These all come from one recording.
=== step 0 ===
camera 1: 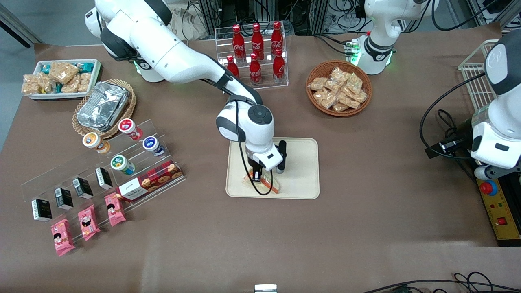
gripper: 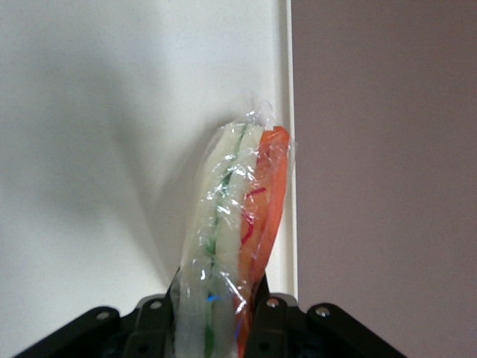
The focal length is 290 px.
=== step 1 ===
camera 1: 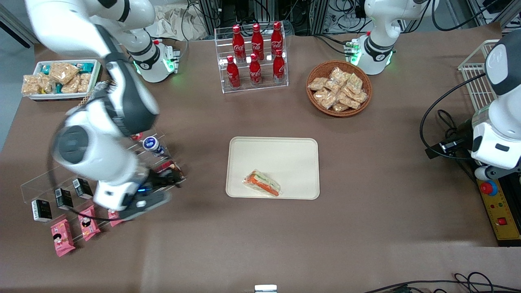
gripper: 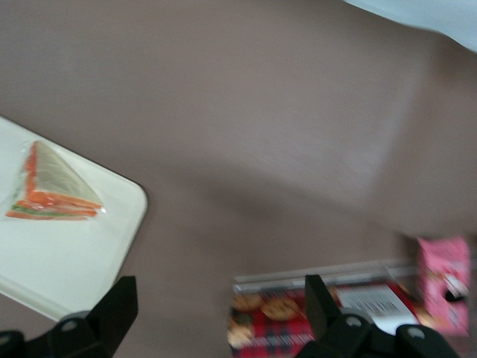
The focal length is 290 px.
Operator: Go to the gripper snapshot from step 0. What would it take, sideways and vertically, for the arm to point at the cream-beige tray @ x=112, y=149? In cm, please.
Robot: 7.5 to the left / 6.8 up
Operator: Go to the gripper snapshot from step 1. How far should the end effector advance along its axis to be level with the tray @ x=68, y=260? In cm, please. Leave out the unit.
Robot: 30.1
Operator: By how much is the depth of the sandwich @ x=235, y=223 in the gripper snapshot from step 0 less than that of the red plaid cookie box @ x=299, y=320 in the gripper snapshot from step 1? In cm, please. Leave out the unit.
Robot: 21.7
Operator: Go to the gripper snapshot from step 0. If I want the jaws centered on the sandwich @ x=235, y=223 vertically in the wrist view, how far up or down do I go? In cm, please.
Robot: 3.7 up
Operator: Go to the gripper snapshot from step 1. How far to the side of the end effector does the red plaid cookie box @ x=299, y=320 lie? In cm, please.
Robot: 7.8 to the right
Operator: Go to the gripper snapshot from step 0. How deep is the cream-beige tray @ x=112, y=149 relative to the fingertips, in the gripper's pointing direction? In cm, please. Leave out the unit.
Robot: 4.2
